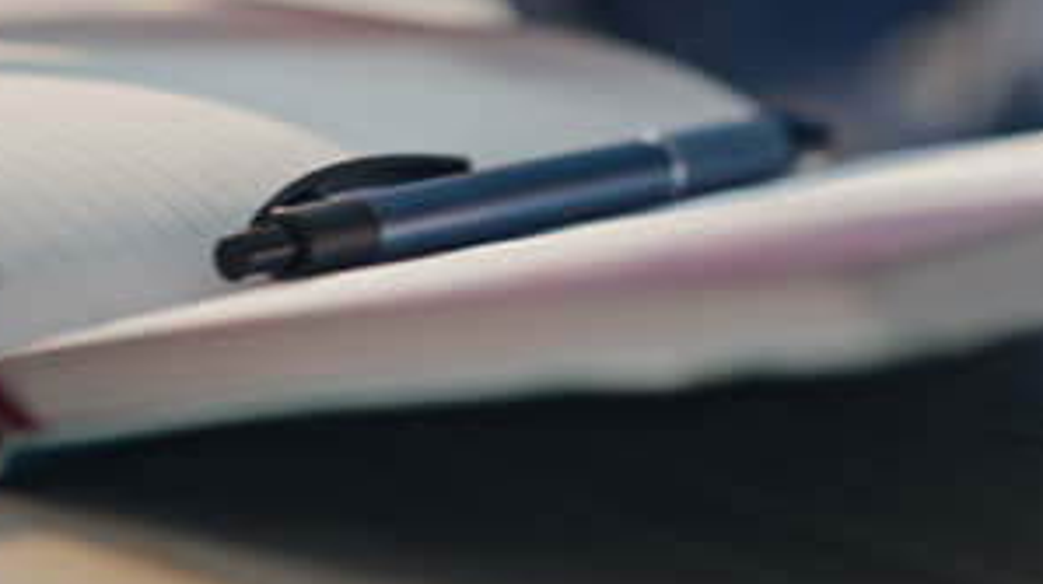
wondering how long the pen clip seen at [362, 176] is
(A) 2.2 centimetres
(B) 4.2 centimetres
B
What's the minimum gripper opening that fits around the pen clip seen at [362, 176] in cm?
0.5 centimetres
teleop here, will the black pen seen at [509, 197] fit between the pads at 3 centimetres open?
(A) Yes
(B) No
A
